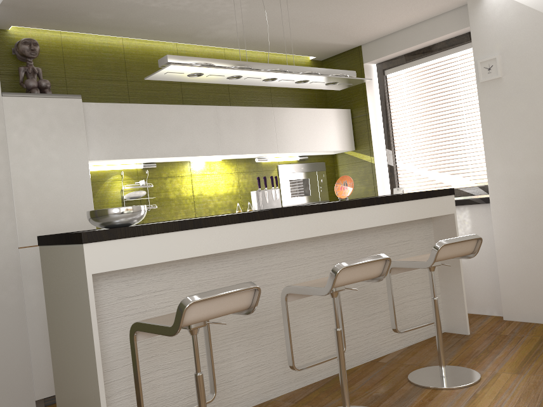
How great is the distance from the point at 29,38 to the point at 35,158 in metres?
0.95

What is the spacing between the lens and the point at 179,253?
2.82m

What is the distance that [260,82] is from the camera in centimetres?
378

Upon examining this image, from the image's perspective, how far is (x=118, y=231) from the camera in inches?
103

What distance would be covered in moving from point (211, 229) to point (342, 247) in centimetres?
122

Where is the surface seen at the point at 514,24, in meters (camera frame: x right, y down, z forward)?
(1.89, -1.39, 4.43)

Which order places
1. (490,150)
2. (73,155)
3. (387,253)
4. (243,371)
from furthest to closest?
(490,150)
(387,253)
(73,155)
(243,371)

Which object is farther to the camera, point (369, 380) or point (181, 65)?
point (369, 380)

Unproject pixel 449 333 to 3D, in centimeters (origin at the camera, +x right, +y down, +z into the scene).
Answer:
(140, 102, 448)

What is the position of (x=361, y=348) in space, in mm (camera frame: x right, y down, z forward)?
(618, 1004, 3900)

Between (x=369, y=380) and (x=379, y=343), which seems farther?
(x=379, y=343)

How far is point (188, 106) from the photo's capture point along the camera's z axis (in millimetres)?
4654

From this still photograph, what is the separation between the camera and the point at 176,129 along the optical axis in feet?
15.0

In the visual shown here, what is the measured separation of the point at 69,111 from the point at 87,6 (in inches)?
29.0

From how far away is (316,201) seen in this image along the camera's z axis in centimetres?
594

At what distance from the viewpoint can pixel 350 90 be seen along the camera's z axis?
5913mm

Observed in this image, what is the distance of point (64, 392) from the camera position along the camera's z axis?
289cm

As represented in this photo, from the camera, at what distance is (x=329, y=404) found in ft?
10.5

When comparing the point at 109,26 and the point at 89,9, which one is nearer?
the point at 89,9

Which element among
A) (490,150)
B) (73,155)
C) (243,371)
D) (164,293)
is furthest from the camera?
(490,150)

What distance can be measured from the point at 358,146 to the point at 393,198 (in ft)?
6.76

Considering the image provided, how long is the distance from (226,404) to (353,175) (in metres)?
3.35

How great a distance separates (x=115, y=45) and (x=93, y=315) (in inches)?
112
